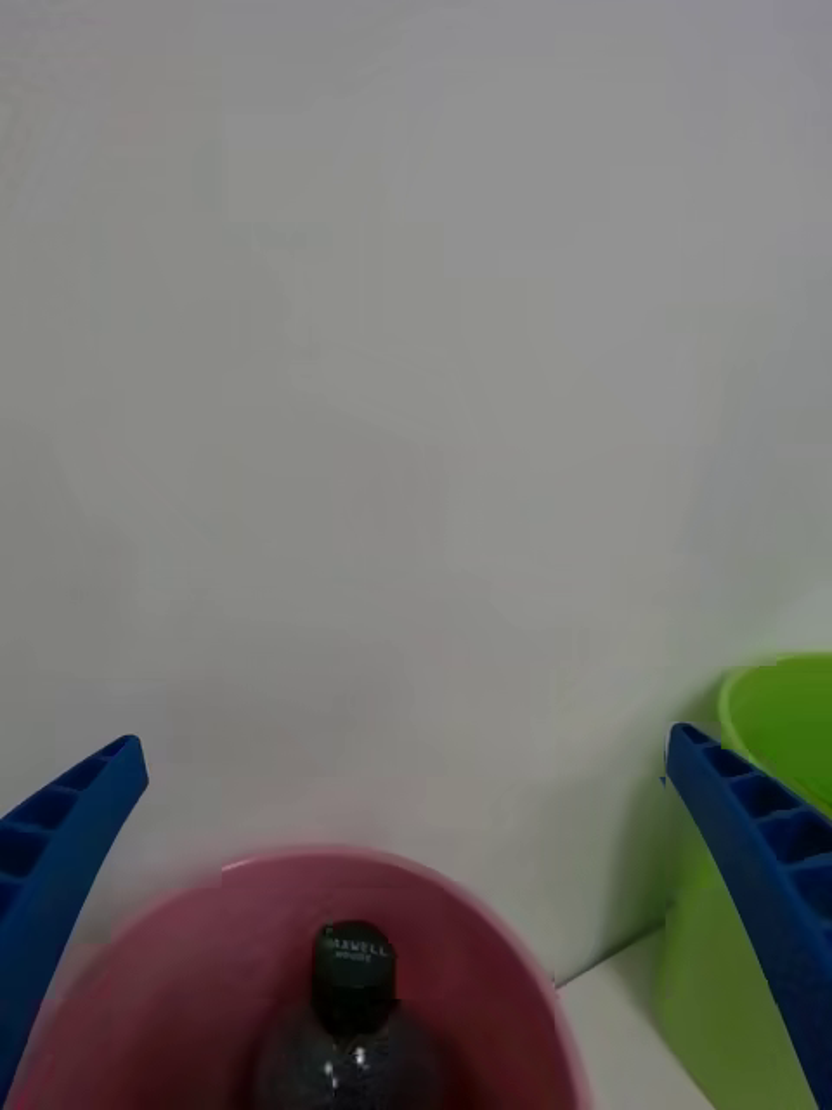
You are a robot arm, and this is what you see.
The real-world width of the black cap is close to 31 mm.
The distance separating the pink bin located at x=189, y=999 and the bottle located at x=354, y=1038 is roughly 65 mm.
